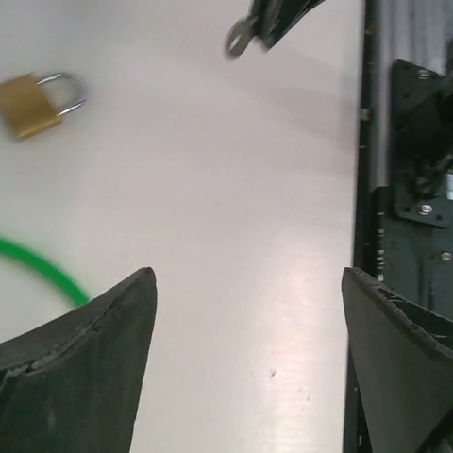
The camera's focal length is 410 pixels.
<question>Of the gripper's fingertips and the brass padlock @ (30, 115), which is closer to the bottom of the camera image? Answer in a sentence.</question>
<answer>The gripper's fingertips are nearer the bottom of the camera image than the brass padlock @ (30, 115).</answer>
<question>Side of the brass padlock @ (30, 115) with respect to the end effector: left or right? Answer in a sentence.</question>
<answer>Relative to the gripper, the brass padlock @ (30, 115) is on the left.</answer>
